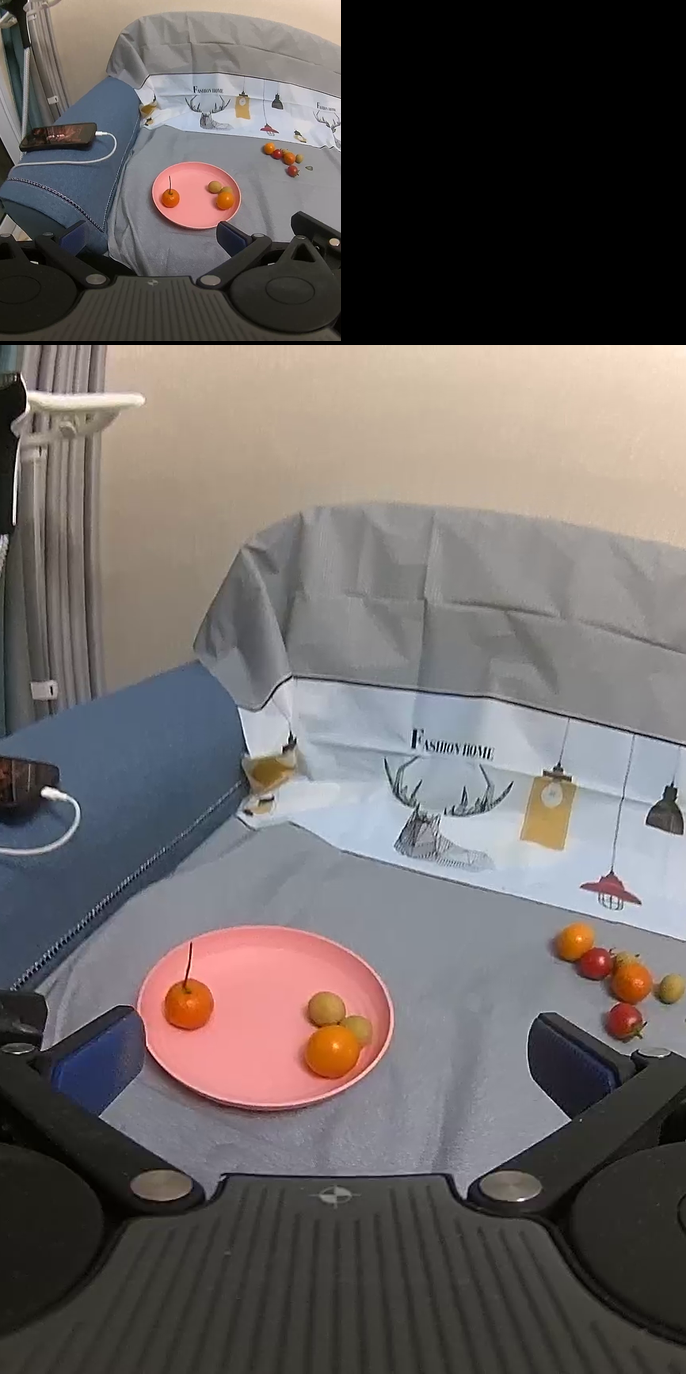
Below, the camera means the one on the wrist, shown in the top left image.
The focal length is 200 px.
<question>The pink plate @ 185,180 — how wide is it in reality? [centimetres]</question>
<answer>20.0 cm</answer>
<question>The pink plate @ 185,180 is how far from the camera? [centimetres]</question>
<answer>47.2 cm</answer>
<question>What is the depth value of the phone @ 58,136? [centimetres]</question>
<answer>34.8 cm</answer>
